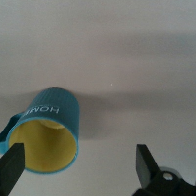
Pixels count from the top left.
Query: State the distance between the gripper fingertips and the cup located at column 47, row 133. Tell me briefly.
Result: The distance from the fingertips to the cup located at column 47, row 133 is 0.156 m.
